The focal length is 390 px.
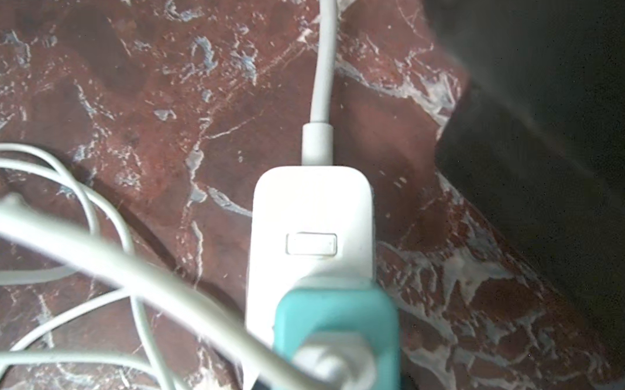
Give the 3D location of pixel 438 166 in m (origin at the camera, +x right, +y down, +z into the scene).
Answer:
(0.048, -0.011, 0.148)

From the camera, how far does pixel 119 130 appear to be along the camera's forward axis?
173 millimetres

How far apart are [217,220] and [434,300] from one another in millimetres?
89

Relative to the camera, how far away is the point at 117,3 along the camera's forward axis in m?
0.184

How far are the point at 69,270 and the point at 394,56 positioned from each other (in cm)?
15.6

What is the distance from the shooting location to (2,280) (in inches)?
6.65

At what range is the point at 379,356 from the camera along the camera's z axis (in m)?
0.079

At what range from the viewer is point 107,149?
0.566 feet

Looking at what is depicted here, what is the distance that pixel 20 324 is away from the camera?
0.542 ft

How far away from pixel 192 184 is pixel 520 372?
14.0cm

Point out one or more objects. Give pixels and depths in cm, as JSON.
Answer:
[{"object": "teal charger", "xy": [327, 315], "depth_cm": 8.1}]

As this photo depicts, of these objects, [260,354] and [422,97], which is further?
[422,97]

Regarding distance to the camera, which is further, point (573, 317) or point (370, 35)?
point (370, 35)

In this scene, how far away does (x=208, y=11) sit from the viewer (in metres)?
0.177

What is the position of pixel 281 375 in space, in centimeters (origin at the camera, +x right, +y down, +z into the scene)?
(-0.5, 2.9, 7.1)

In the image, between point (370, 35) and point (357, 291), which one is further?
point (370, 35)

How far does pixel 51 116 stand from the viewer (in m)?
0.178

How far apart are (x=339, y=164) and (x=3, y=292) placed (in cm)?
14.4
